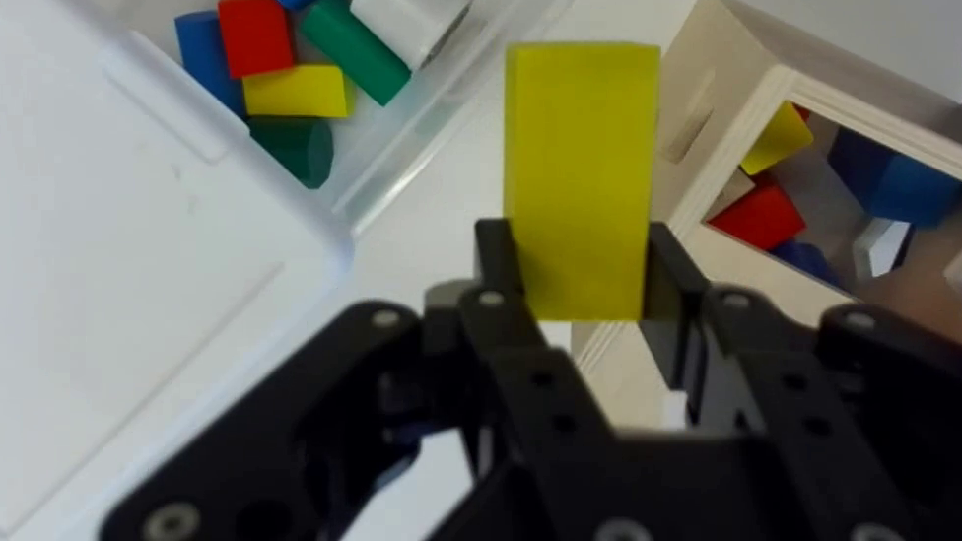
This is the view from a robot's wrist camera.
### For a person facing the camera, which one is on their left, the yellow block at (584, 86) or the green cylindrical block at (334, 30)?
The yellow block.

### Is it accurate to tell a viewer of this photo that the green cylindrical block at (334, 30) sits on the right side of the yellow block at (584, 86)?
No.

